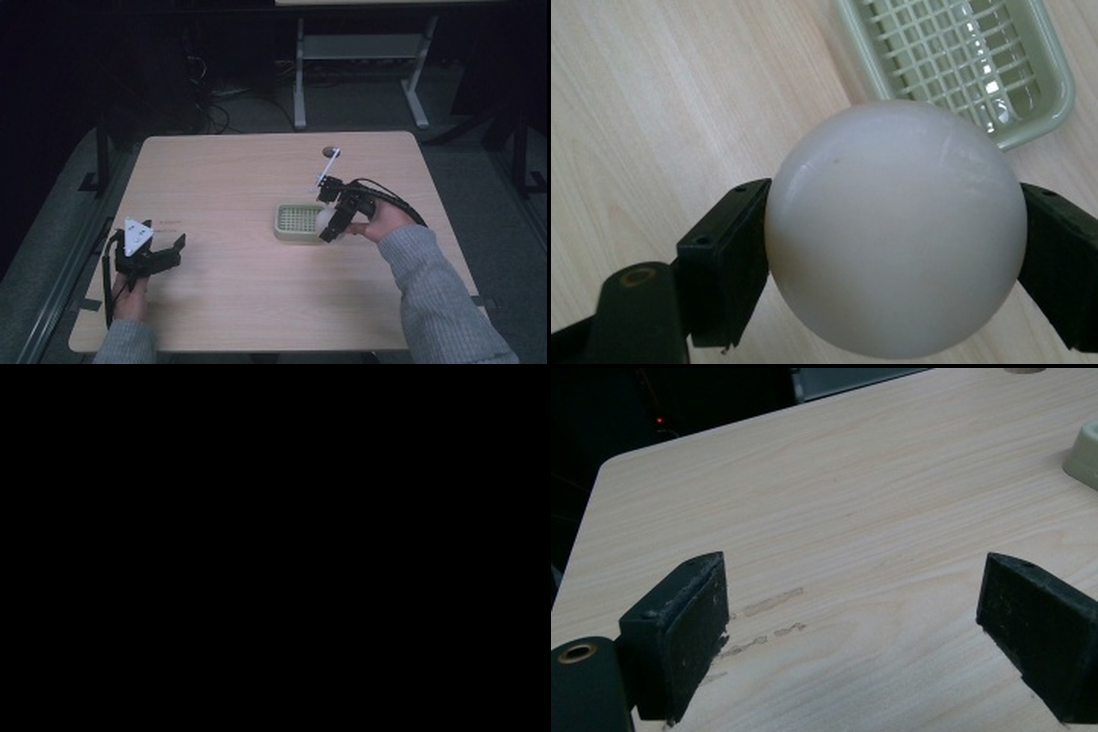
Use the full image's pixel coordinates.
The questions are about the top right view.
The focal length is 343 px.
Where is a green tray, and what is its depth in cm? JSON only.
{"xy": [961, 57], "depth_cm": 17.6}
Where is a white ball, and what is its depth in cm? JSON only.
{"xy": [896, 225], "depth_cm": 7.6}
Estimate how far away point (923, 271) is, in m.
0.078
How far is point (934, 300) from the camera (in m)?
0.080
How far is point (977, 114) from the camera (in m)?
0.175
